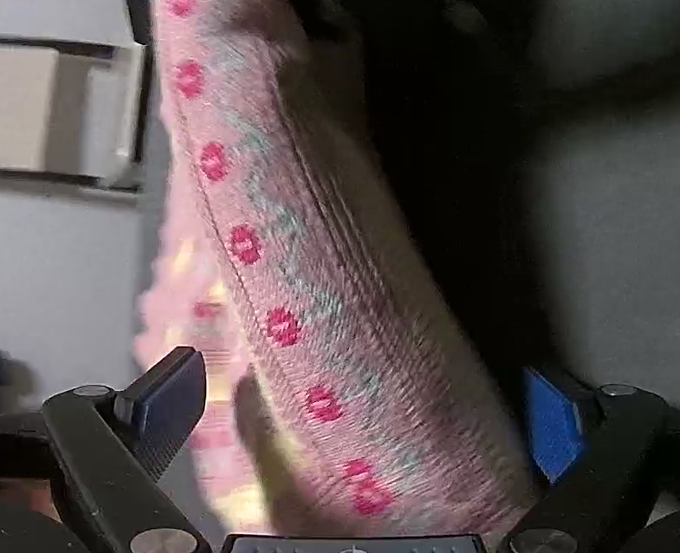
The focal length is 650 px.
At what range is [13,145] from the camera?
55.32 inches

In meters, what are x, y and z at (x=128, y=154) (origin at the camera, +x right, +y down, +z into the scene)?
(-0.417, -0.232, 1.208)

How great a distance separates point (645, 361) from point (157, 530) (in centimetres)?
14.6

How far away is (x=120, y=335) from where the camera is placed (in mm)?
1636

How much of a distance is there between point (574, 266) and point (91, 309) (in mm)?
1576

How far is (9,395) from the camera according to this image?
1.472m

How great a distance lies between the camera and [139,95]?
3.859 ft

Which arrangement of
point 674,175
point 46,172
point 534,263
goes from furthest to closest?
point 46,172
point 534,263
point 674,175

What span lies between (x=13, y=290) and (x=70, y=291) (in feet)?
0.499

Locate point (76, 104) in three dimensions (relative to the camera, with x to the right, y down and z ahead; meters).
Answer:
(-0.674, -0.423, 1.508)

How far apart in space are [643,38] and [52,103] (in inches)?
61.94

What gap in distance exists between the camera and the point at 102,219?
160.4cm

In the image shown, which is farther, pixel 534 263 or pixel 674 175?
pixel 534 263

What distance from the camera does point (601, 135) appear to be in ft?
0.601

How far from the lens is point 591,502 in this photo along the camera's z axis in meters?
0.072

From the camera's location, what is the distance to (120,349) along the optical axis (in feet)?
5.358
